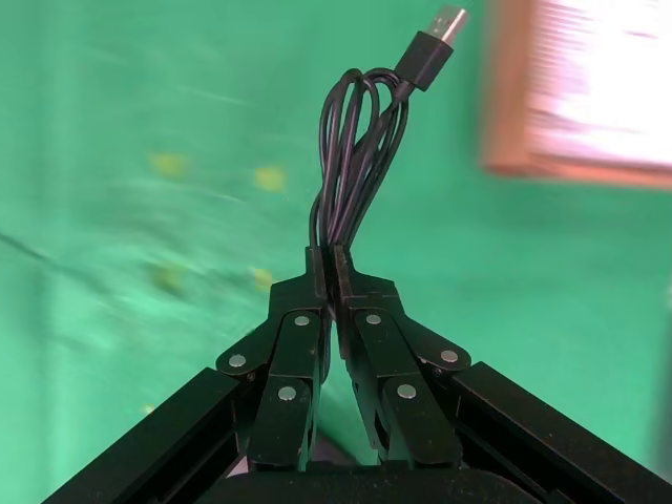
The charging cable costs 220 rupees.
In this picture, how far from the camera is the box near column 608, row 174 (m)? Round it.
roughly 0.33 meters
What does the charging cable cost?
220 rupees
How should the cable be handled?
Grip the bundle gently and avoid bending it sharply or pulling on the connector.
Can you tell how far the spot at pixel column 660, row 448 is from the camera (m)? Round it.
roughly 0.40 meters
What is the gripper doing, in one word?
Holding
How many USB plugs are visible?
Just one
Tell me how far into the scene the spot at pixel column 310, row 135 sits, measured from the camera. I need it in m. Round it.
roughly 0.26 meters
